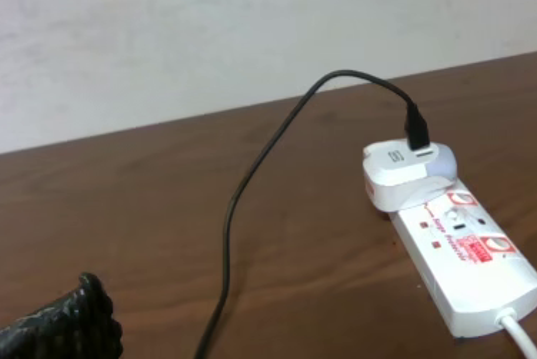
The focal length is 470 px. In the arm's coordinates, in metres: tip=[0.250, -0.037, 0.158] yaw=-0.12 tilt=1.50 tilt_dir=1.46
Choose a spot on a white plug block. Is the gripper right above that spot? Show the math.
White plug block: pixel (482, 281)
Spot straight below the gripper: below the image
Offset right in the image ≈ 0.069 m
Offset up in the image ≈ 0.144 m
Image right, in the arm's axes = (cos(yaw), sin(yaw)) = (cos(-0.12), sin(-0.12)) = (0.993, -0.120)
Image up, in the arm's axes = (-sin(yaw), cos(yaw)) = (0.120, 0.993)
Move = offset right · image right + offset up · image up = 0.069 · (0.993, -0.120) + 0.144 · (0.120, 0.993) = (0.086, 0.135) m
Goal = tip + move = (0.250, -0.037) + (0.086, 0.135) = (0.336, 0.098) m
Distance to move = √(0.086² + 0.135²) = 0.160 m
Lined up (within 0.02 m)? 0.160 ≥ 0.02, so no
